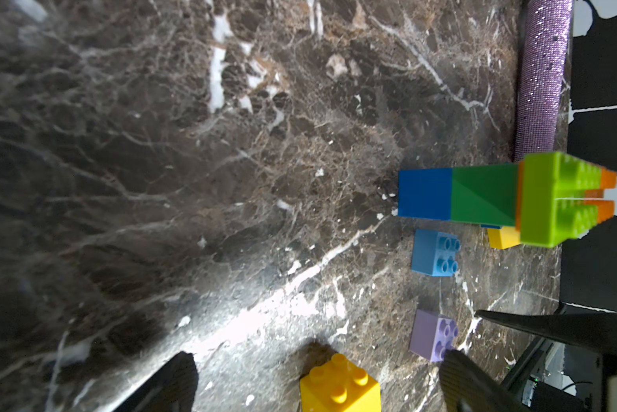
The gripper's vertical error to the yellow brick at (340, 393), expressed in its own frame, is 49 mm down.
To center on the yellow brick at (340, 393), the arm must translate right.
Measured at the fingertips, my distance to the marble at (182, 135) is 96 mm.
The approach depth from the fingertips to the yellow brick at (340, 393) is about 18 mm.
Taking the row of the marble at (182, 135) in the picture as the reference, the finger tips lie below it.
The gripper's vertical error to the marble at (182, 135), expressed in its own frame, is 65 mm up.
